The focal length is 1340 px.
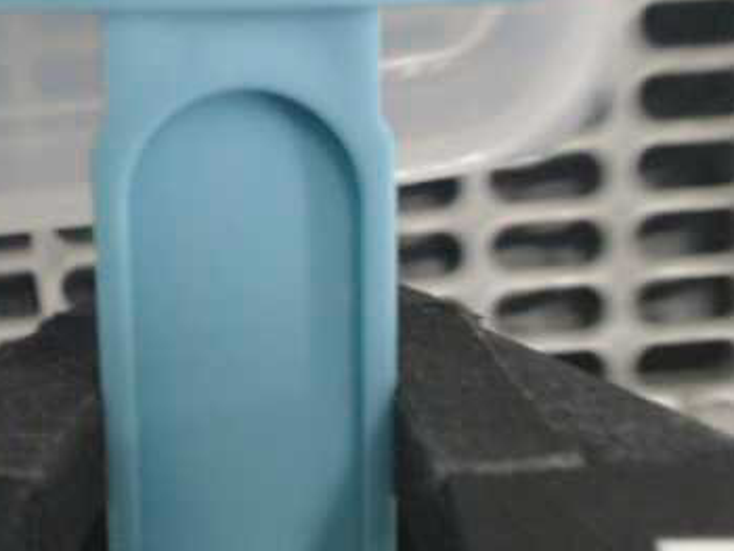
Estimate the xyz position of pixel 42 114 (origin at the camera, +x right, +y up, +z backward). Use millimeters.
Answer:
(-45, 22, -181)

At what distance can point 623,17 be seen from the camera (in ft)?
0.858

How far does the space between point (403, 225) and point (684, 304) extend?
6.3cm

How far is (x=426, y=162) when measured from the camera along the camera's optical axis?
18.9 cm

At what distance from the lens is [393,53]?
182 millimetres

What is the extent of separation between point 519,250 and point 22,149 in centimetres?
12.9

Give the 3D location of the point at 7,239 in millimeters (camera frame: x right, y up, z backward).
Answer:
(-73, 7, -268)

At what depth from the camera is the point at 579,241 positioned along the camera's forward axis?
282 mm

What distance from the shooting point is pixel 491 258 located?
281 millimetres

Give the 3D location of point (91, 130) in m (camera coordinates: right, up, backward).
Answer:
(-0.038, 0.020, -0.182)

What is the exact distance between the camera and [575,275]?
279mm

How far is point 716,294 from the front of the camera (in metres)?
0.288

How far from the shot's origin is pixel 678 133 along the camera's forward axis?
0.271 m

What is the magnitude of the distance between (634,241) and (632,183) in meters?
0.014

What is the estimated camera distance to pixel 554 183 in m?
0.277
